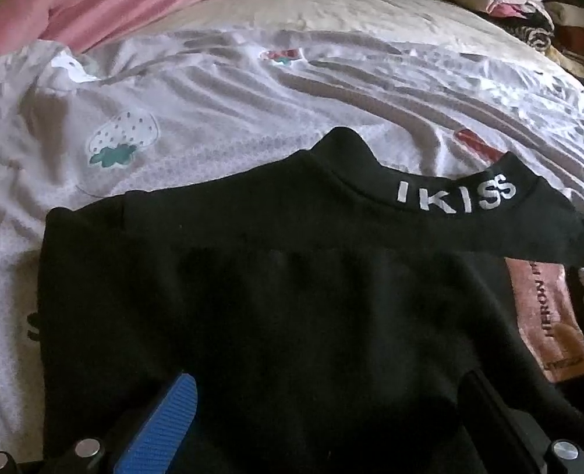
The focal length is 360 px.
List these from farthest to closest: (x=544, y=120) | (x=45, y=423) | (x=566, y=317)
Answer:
(x=544, y=120) → (x=566, y=317) → (x=45, y=423)

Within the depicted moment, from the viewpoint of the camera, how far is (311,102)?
306mm

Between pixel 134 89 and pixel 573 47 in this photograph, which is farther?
pixel 573 47

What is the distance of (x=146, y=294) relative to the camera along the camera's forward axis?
0.131m

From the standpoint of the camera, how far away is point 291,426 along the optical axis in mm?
112

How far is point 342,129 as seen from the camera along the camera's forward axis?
206 mm

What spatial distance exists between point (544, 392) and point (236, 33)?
0.537 m

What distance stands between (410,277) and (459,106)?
0.265 m

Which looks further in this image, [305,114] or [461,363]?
[305,114]

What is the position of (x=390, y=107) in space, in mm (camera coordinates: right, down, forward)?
(83, -115, 290)

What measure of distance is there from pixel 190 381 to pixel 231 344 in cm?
2.3

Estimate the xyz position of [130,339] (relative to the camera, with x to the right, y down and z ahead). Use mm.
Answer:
(-60, 36, 119)

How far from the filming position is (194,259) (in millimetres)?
146

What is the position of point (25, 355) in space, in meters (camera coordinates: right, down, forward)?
(-0.129, 0.050, 0.130)

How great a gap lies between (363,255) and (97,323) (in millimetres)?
114

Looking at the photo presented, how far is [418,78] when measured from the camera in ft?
1.261

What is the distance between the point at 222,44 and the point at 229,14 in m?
0.368

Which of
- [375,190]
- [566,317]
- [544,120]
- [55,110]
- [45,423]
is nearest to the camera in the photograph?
[45,423]

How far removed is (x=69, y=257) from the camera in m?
0.137

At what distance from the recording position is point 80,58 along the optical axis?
43.6 centimetres

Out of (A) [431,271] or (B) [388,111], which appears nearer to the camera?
(A) [431,271]

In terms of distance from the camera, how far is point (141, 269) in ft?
0.447

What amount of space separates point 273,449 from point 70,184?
8.28 inches
